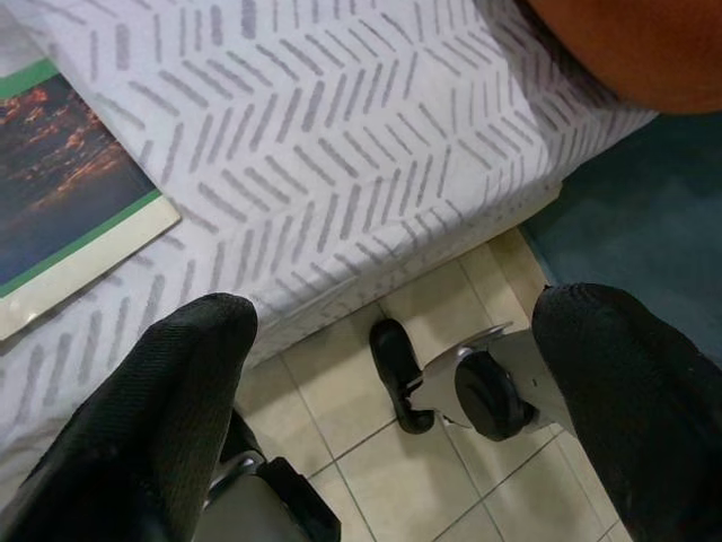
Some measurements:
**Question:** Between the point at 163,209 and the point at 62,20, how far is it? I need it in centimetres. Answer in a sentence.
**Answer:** As the crow flies, the point at 62,20 to the point at 163,209 is 12.6 centimetres.

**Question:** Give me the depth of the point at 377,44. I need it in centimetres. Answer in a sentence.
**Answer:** The camera sees the point at 377,44 at a depth of 32.6 centimetres.

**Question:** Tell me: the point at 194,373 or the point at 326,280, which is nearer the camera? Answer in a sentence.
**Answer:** Of the point at 194,373 and the point at 326,280, the one in front from the camera's view is the point at 194,373.

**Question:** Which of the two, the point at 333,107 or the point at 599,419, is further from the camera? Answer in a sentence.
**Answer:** Ranking the point at 333,107 and the point at 599,419 by depth, the farther comes out as the point at 333,107.

